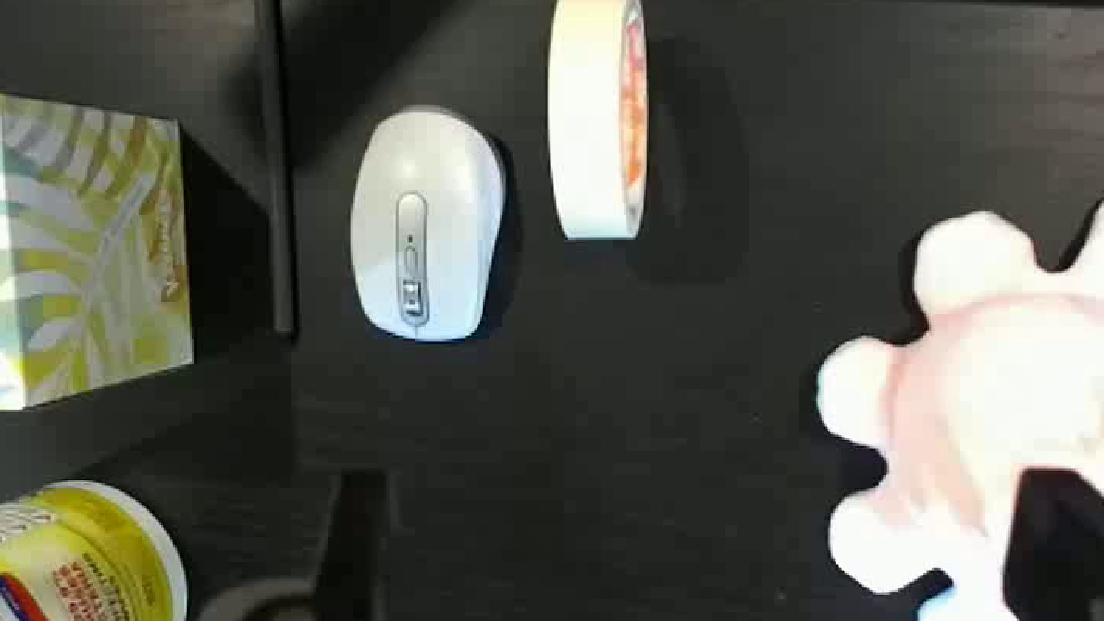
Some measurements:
Prompt: What is the longest dimension of the white mouse? A rough figure will do. Write numbers in words.
Response: Ten centimetres.

Prompt: How wide does the white mouse measure? A rough figure will do. Write numbers in words.
Response: Six centimetres.

Prompt: Distance of the white mouse from the lens? A rough figure will do. Write numbers in words.
Response: Forty-six centimetres.

